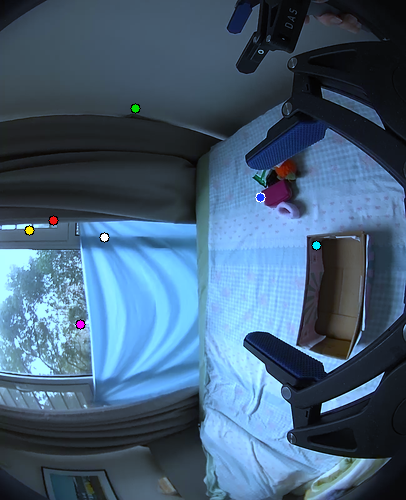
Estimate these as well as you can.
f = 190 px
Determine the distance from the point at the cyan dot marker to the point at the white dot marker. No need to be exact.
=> 1023 mm
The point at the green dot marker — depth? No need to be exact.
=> 742 mm
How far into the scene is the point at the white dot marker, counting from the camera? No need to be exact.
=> 1030 mm
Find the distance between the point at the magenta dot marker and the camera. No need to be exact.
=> 954 mm
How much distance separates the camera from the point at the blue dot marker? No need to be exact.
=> 682 mm
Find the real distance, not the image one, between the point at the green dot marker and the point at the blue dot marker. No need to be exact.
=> 745 mm
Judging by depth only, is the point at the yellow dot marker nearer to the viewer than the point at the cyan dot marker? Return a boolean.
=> false
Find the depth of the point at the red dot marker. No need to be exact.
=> 737 mm
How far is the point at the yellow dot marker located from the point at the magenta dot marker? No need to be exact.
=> 629 mm
